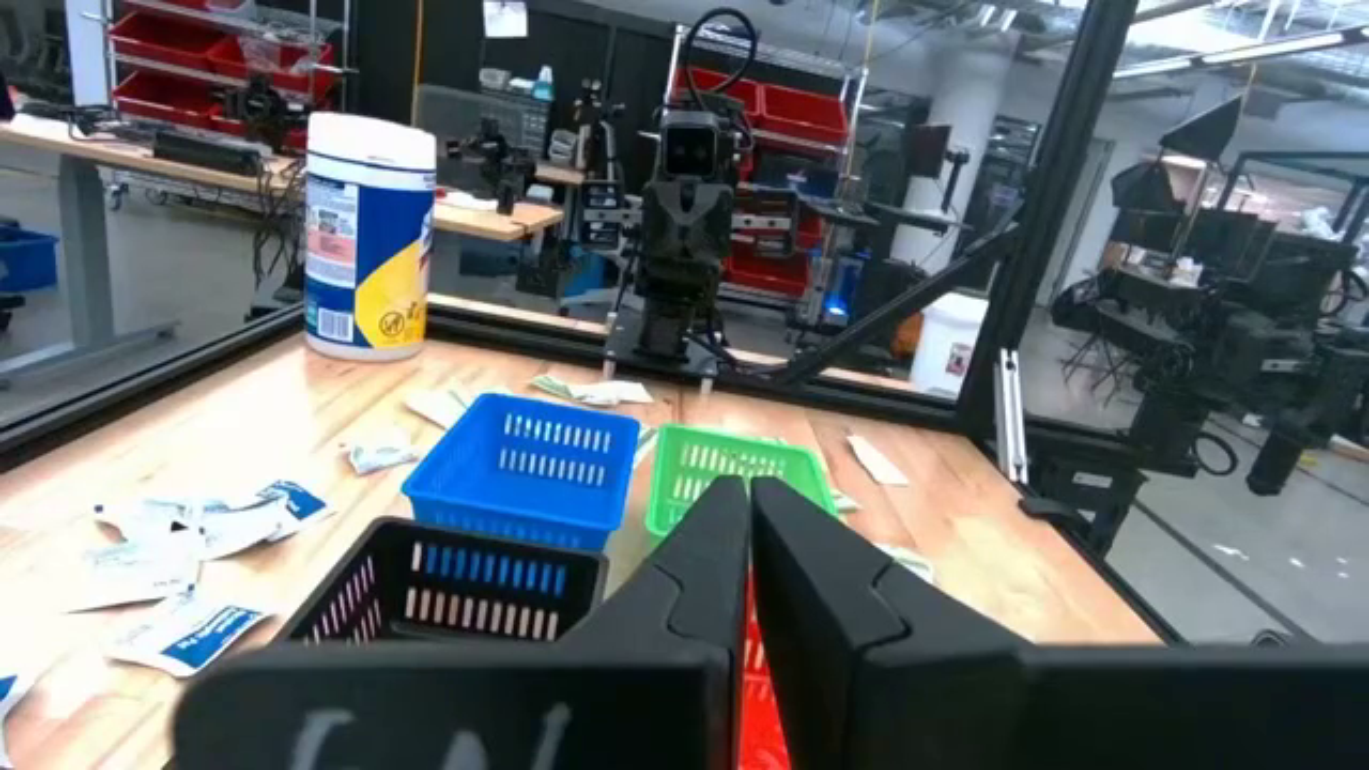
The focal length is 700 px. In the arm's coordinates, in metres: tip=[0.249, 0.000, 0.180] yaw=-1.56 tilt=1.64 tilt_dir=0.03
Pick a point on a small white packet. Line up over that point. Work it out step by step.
Small white packet: pixel (140, 570)
Spot straight below the gripper: below the picture
Gap right in the picture ≈ -0.245 m
Gap up in the picture ≈ 0.192 m
Picture right, in the arm's axes = (cos(yaw), sin(yaw)) = (cos(-1.56), sin(-1.56)) = (0.011, -1.000)
Picture up, in the arm's axes = (-sin(yaw), cos(yaw)) = (1.000, 0.011)
Move = gap right * picture right + gap up * picture up = -0.245 * (0.011, -1.000) + 0.192 * (1.000, 0.011) = (0.189, 0.247) m
Target = tip + move = (0.249, 0.000) + (0.189, 0.247) = (0.438, 0.247) m
Distance to move = sqrt(0.189^2 + 0.247^2) = 0.311 m
Lined up before the move (within 0.02 m)? 0.311 >= 0.02, so no
